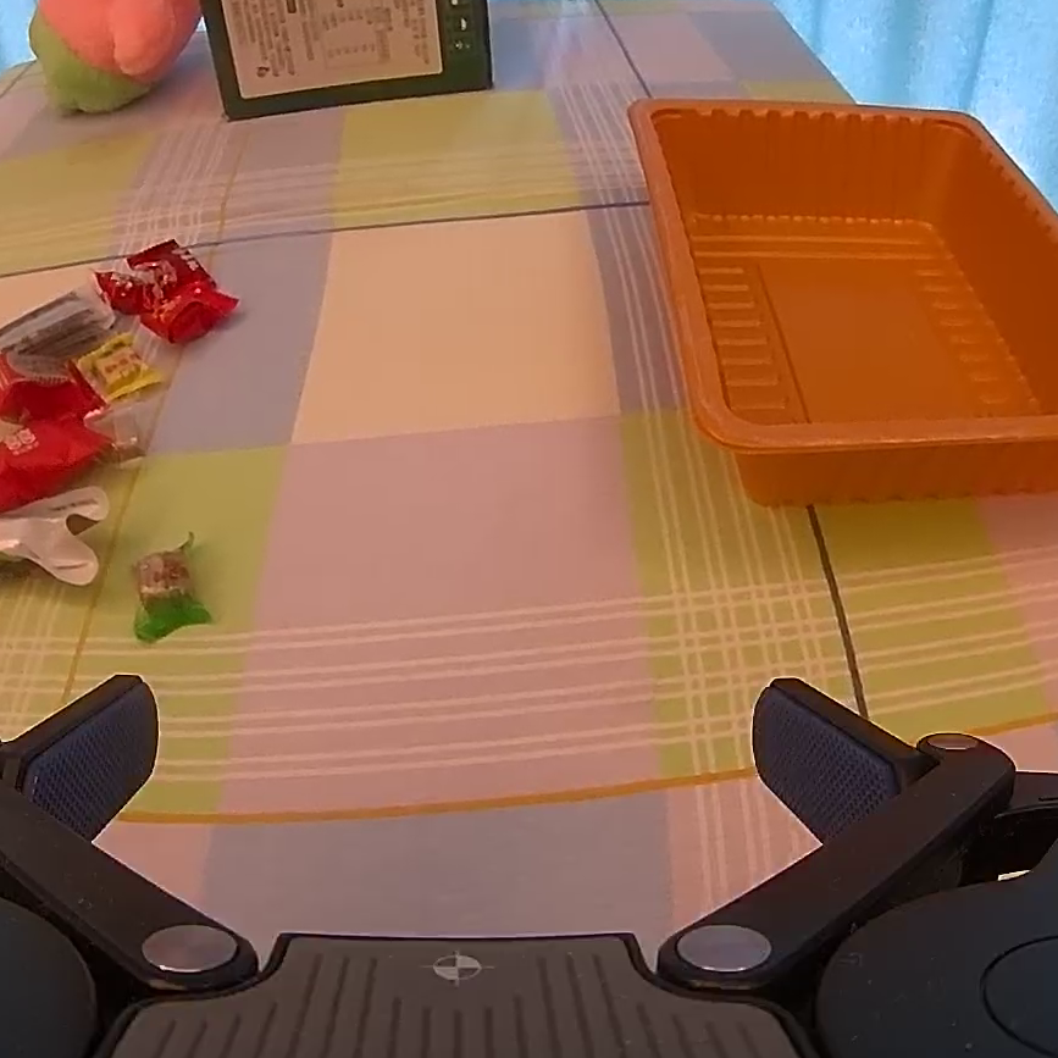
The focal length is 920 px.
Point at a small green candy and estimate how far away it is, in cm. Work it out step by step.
Pixel: (170, 586)
Endpoints: (150, 553), (174, 631)
Size in the image = sqrt((174 - 150)^2 + (631 - 553)^2) = 82 px
True size: about 3.2 cm
Depth = focal length * true size / size in the image = 920 * 3.2 / 82 = 35.9 cm
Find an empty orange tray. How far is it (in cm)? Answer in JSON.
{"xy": [910, 317], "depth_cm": 42.7}
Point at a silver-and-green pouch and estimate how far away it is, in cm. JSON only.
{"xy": [0, 544], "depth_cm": 34.7}
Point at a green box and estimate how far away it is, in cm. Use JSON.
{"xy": [355, 27], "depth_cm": 60.0}
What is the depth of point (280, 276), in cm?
49.6
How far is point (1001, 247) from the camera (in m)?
0.411
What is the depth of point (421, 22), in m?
0.600
